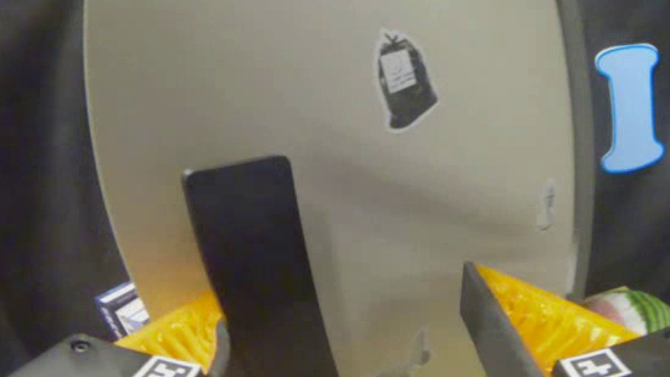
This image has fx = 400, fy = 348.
Work out how far point (663, 316) is from the camera's viewpoint. Give it in metres.
Answer: 0.514 m.
camera to point (637, 77) distance pls
Give it in metres.
Answer: 0.651 m.
Along the viewing direction, how far away is point (78, 26) in metres?
Answer: 0.757 m.
Give me the direct distance from point (637, 77) to point (65, 83). Give it in metres.
Answer: 1.303 m.
What's the depth to point (112, 262) in metres?
Answer: 0.862 m.
Has point (89, 305) got more than 0.5 m of space between it and the camera?
Answer: Yes.
In this picture, how far from the camera is point (65, 83) in metres?
Answer: 0.750 m.
How far does point (74, 122) lie from the point of view of this shot in metres?
Answer: 0.785 m.
